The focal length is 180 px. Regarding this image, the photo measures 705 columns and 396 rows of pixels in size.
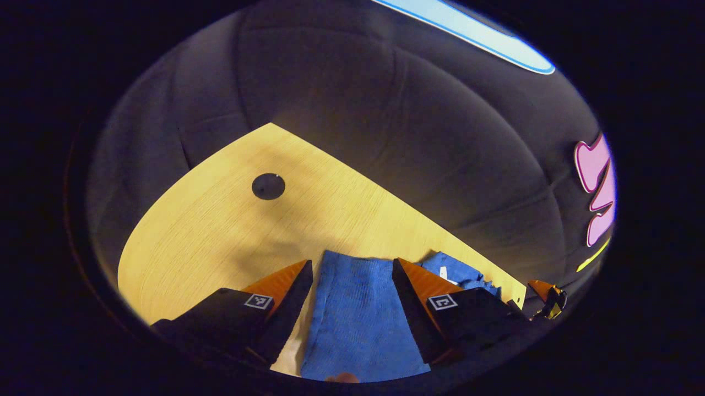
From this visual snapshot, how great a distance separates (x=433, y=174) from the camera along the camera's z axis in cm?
28.0

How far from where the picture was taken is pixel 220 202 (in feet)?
0.794

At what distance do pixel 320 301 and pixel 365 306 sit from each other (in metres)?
0.073

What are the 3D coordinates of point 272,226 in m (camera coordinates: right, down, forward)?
(-0.129, 0.045, 0.259)

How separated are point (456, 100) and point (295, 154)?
326 millimetres

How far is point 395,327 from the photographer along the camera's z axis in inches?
8.54

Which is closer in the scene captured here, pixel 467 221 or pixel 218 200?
pixel 218 200

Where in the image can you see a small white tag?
[443, 273]

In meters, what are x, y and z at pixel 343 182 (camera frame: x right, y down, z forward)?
(-0.019, -0.045, 0.357)

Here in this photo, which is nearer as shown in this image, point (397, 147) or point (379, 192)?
point (397, 147)

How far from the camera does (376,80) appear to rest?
0.191 m

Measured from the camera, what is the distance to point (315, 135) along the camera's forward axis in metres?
0.337

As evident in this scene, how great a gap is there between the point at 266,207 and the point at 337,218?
12.7cm

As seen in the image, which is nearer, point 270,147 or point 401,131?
point 401,131

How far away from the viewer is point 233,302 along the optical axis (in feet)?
0.212

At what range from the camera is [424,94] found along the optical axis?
0.589 ft

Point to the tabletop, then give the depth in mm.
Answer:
[221,230], 219 mm

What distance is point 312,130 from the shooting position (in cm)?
32.9

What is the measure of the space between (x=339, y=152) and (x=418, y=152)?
16.0cm
